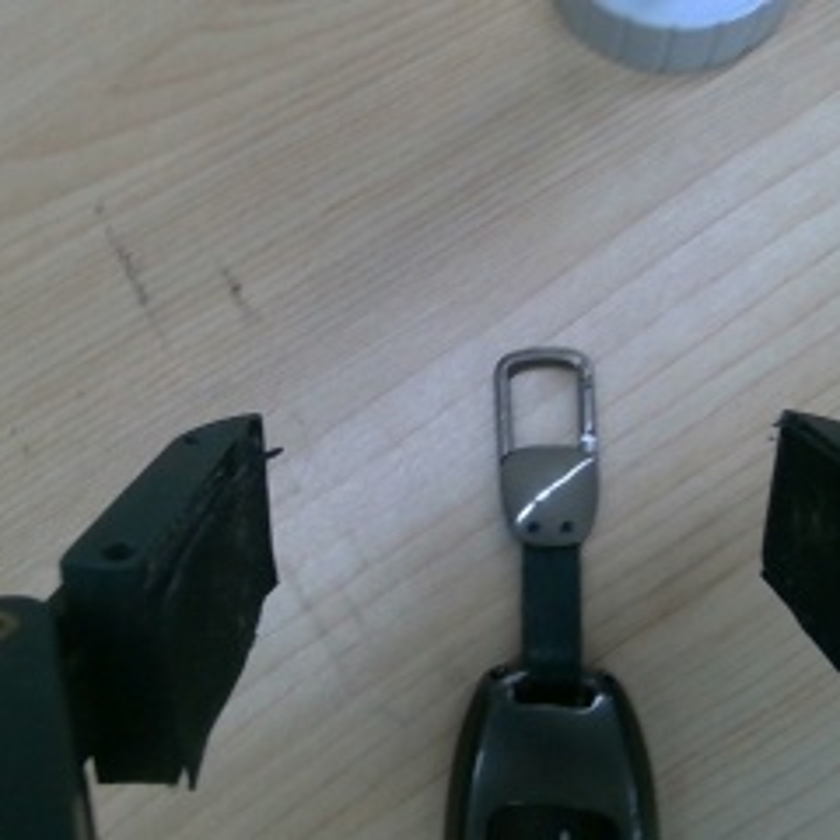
**Question:** Give me the longest visible dimension of the carabiner clip seen at (547, 474). Use centimeters.
**Answer:** 4.3 centimeters

**Question:** What width must the gripper clear to close on the carabiner clip seen at (547, 474)? Use centimeters.
**Answer:** 2.1 centimeters

**Question:** I want to know how far the carabiner clip seen at (547, 474) is from the camera. Use centimeters.
**Answer:** 16.1 centimeters

